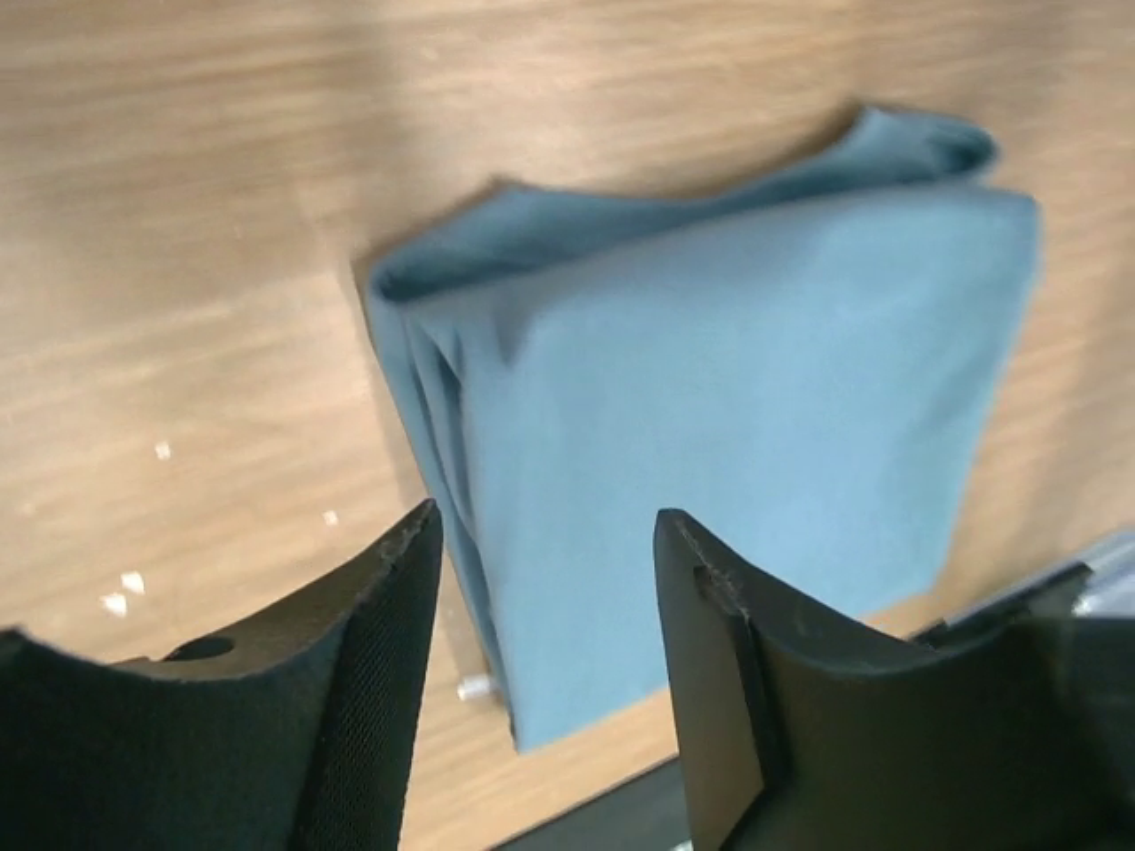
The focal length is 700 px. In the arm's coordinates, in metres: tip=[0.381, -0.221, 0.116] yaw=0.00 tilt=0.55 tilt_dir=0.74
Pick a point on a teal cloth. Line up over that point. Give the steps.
Teal cloth: pixel (770, 359)
Spot straight below the gripper: (466, 396)
Error right in the image: about 0.111 m
Error up in the image: about -0.009 m (measured parallel to the ground, though from here the point appears above the landing spot)
Image right, in the arm's axes = (cos(yaw), sin(yaw)) = (cos(0.00), sin(0.00)) = (1.000, 0.000)
Image up, in the arm's axes = (-sin(yaw), cos(yaw)) = (0.000, 1.000)
Move = error right * image right + error up * image up = 0.111 * (1.000, 0.000) + (-0.009) * (0.000, 1.000) = (0.111, -0.009) m
New position = tip + move = (0.381, -0.221) + (0.111, -0.009) = (0.492, -0.230) m
Length of the move = sqrt(0.111^2 + (-0.009)^2) = 0.111 m
Already lined up (within 0.02 m)? 0.111 >= 0.02, so no
